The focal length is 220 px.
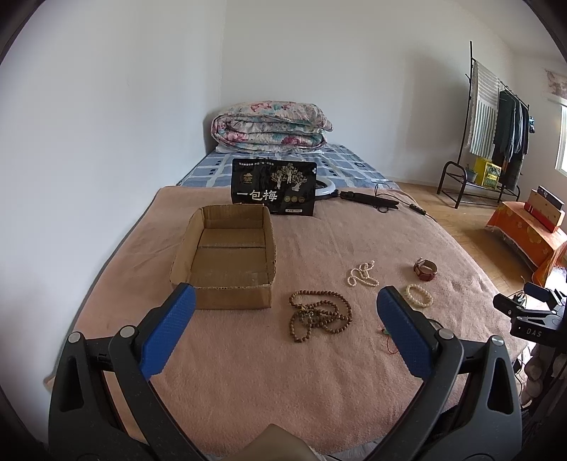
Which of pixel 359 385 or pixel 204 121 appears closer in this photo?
pixel 359 385

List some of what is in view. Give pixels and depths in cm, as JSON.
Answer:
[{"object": "cardboard box", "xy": [226, 262], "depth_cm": 43.0}]

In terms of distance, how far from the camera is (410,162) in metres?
1.891

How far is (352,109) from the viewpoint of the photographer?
5.328 feet

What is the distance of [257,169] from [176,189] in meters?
0.324

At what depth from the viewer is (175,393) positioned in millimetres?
198

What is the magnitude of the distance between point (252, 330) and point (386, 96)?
6.672 ft

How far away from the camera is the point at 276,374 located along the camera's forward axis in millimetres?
247

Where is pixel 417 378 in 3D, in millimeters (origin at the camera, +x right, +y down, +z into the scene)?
(200, 233, 219)

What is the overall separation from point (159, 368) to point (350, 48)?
2.074 metres

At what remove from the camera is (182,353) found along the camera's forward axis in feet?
0.839

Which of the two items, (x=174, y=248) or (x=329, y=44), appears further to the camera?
(x=329, y=44)

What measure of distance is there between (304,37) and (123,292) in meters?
1.945

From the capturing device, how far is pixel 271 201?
0.604 metres

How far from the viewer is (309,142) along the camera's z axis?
1308mm

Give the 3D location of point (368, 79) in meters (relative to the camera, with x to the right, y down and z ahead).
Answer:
(0.720, -1.233, 1.481)

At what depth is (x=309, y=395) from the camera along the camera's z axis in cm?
21.9
